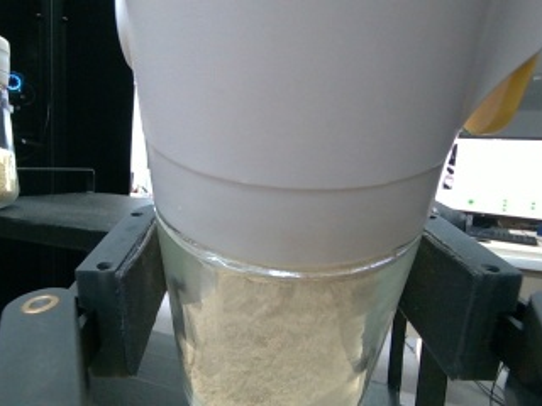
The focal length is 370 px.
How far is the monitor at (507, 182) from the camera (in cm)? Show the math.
Physical size ~ 31.5 cm
Opposite edges: (504, 215), (512, 140)
Size in pixels = sqrt((512 - 504)**2 + (215 - 140)**2) = 75 px
Depth = focal length * physical size / size in pixels = 370 * 31.5 / 75 = 155.4 cm
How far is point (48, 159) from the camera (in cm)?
142.8
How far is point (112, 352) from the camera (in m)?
0.07
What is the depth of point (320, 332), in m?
0.07
